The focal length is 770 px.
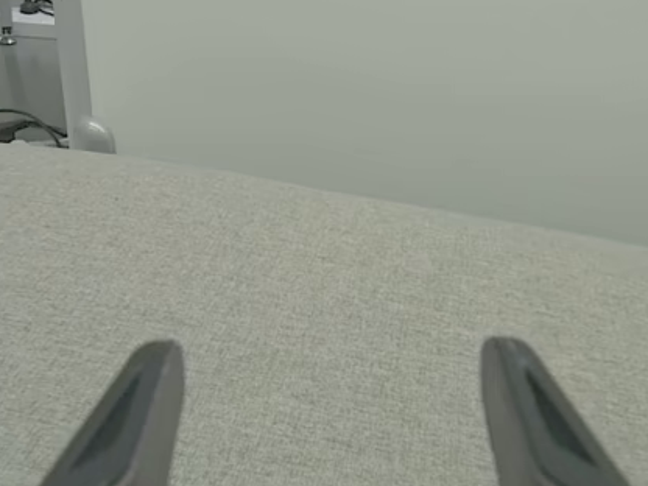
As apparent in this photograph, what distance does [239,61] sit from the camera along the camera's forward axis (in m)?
0.69

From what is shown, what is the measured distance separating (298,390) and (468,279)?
12.0cm

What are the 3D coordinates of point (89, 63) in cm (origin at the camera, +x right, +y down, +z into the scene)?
(-22.3, -17.1, 73.1)

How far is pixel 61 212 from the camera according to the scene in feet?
1.31

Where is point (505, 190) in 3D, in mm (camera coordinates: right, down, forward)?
(161, -46, 684)

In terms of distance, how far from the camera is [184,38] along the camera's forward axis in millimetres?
692

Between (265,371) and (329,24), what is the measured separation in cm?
42.0

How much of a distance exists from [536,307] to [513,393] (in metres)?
0.28

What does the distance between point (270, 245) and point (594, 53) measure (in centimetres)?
35.5

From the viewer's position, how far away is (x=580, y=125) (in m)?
0.64

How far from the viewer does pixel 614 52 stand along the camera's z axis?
60.2cm

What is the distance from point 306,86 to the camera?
2.245 feet

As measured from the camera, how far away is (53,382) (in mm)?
286

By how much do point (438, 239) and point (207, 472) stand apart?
0.21m

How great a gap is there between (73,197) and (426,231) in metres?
0.19

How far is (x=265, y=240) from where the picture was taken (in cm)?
38.7

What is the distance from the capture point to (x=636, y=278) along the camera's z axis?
39.8cm

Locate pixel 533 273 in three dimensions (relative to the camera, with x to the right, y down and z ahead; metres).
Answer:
(0.106, 0.015, 0.387)
